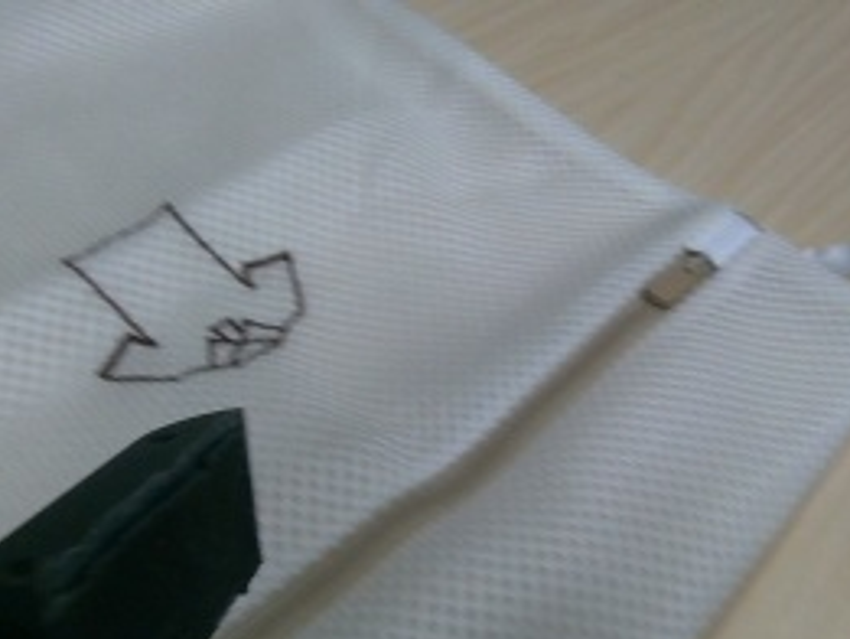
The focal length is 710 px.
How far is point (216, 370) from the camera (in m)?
0.20
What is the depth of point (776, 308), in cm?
22.1
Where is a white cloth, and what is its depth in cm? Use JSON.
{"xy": [454, 236], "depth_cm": 23.6}
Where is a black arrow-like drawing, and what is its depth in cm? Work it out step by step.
Pixel: (210, 311)
Edge pixels: (117, 313), (291, 257)
Span in the image = sqrt((291 - 117)^2 + (313 - 257)^2) = 183 px
Actual span ≈ 5.2 cm
Distance = focal length * actual span / span in the image = 710 * 5.2 / 183 = 20.2 cm
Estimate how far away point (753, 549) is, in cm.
18.5
